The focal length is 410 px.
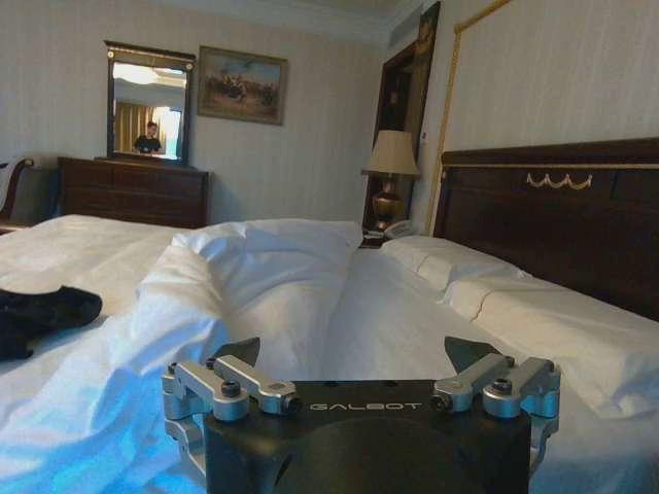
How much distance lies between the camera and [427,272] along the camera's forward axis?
1.75m

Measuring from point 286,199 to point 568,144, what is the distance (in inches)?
112.00

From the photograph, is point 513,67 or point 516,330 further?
point 513,67

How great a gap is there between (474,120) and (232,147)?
2.34m

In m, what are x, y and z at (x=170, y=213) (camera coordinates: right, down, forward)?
(-1.337, -0.328, 3.388)

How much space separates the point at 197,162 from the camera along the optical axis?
3796 mm

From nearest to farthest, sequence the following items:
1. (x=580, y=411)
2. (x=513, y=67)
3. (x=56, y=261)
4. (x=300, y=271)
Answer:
(x=580, y=411) < (x=300, y=271) < (x=56, y=261) < (x=513, y=67)

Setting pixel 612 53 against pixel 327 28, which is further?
pixel 327 28

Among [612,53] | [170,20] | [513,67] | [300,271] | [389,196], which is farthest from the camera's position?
[170,20]

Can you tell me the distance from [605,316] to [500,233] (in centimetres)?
87.7

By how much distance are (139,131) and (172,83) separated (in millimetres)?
515

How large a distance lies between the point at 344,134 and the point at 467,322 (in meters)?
3.10

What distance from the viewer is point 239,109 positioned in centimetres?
376.7

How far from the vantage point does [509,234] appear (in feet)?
6.08

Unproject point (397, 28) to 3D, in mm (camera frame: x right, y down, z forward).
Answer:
(599, -2001, 3598)

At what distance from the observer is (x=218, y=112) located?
373.8 centimetres

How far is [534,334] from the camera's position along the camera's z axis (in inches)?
40.79

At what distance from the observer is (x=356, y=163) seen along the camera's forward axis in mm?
4092

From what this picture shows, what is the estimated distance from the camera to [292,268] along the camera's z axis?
102.4 cm

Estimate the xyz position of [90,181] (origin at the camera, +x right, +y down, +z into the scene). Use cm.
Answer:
(-192.0, -56.9, 322.6)

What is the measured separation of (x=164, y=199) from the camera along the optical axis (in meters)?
3.35

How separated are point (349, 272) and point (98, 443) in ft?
4.50
